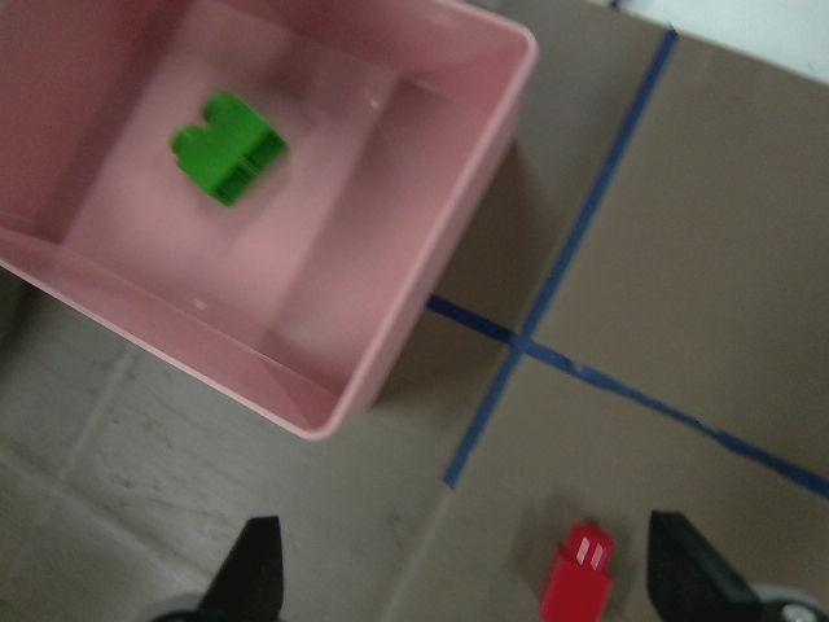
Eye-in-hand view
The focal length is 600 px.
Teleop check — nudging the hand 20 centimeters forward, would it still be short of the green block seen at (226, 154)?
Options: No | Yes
Yes
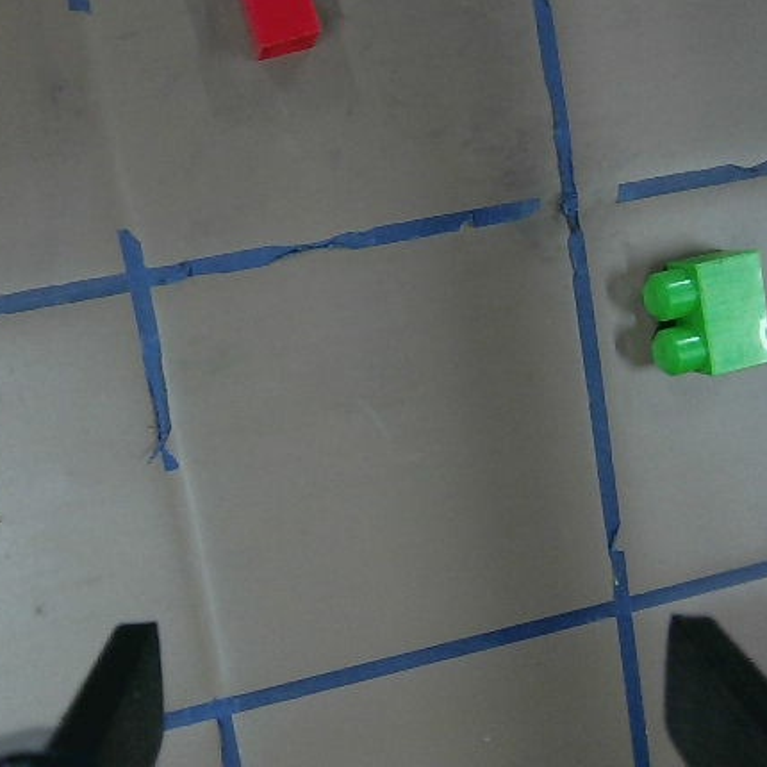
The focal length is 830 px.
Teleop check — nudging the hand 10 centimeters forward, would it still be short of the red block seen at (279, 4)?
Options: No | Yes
Yes
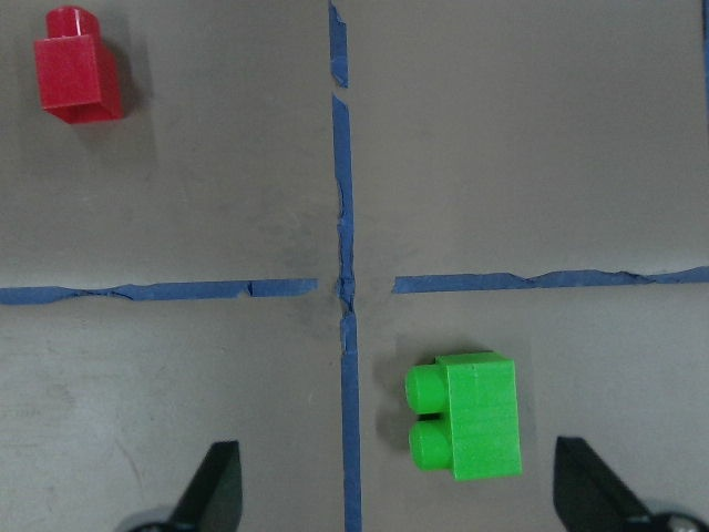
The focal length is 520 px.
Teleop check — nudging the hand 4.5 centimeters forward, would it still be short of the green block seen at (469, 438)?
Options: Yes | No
Yes
